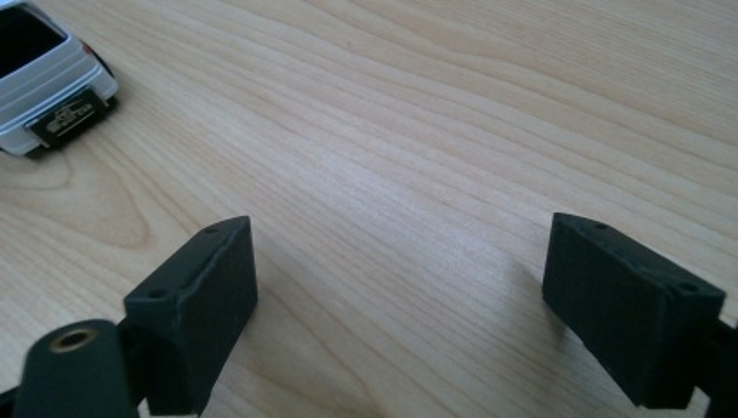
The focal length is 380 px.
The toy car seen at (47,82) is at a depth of 5 inches.
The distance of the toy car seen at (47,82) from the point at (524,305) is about 6 inches.
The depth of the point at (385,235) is 4 inches.
